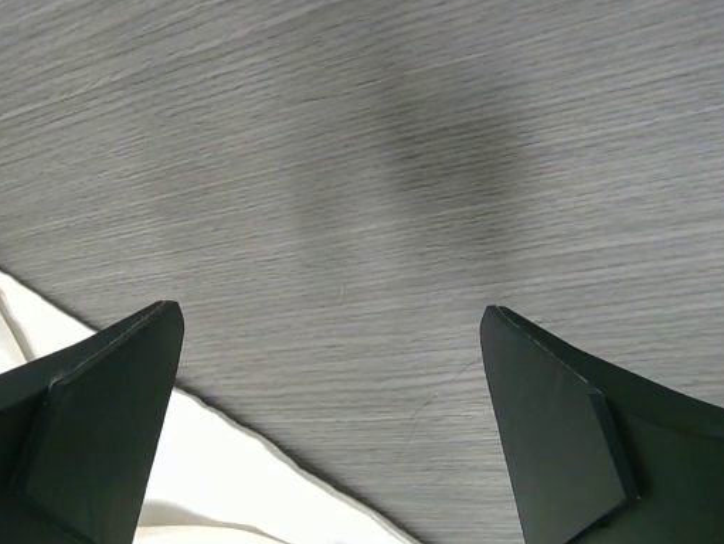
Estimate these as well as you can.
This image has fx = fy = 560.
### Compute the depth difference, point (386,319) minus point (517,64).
4.4 centimetres.

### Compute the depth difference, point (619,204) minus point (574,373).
9.9 centimetres.

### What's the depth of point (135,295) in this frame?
26.0 centimetres.

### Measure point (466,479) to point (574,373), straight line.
16.9 centimetres.

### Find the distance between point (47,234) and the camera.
26.1 centimetres.

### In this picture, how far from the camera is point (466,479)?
24.8 centimetres.

